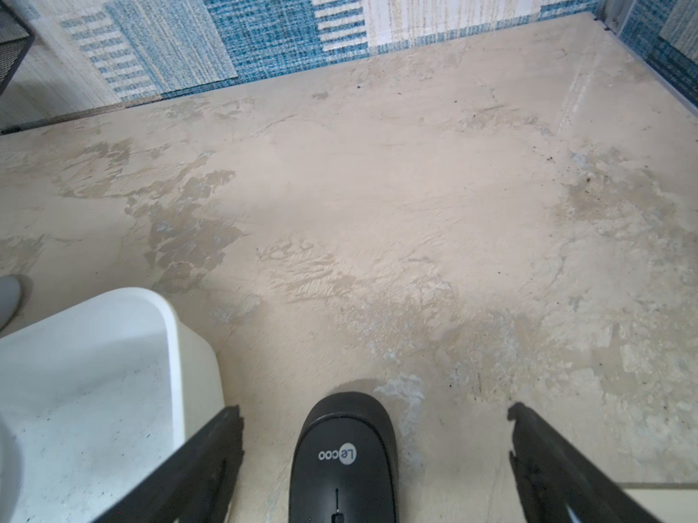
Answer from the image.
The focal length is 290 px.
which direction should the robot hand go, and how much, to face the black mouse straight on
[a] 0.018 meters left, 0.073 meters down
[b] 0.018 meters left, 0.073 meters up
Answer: [a] 0.018 meters left, 0.073 meters down
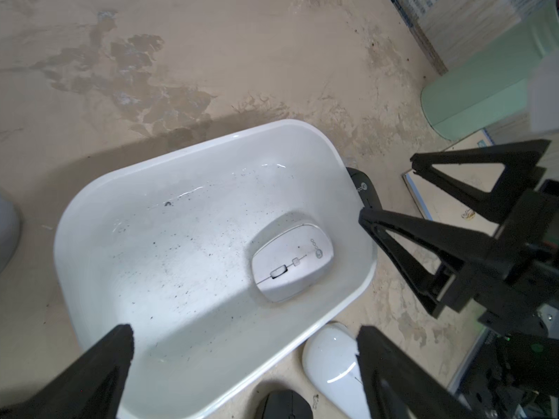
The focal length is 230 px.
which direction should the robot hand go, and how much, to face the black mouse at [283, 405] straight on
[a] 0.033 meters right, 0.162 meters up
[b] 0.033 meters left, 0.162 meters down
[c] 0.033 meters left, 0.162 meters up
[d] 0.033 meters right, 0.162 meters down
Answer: [d] 0.033 meters right, 0.162 meters down
